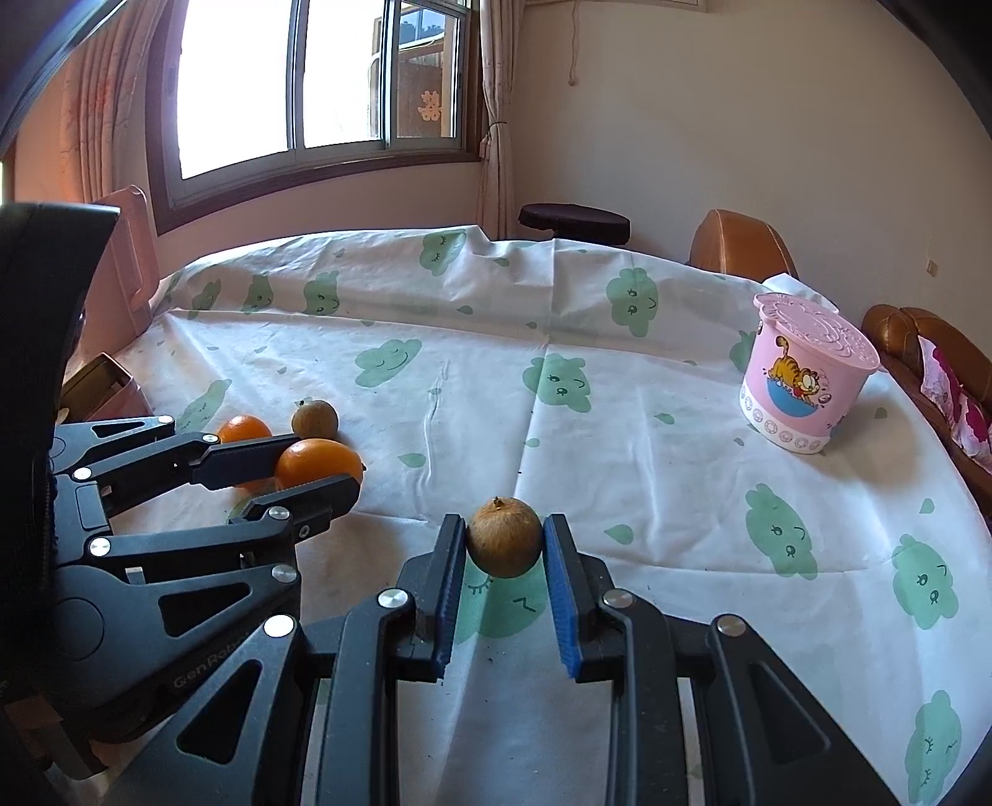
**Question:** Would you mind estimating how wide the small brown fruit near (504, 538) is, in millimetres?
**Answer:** 24 millimetres

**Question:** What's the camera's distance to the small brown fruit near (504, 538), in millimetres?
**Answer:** 109 millimetres

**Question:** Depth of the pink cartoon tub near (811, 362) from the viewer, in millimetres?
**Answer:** 169 millimetres

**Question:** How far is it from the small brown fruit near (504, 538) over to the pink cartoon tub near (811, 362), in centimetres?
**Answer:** 20.7 centimetres

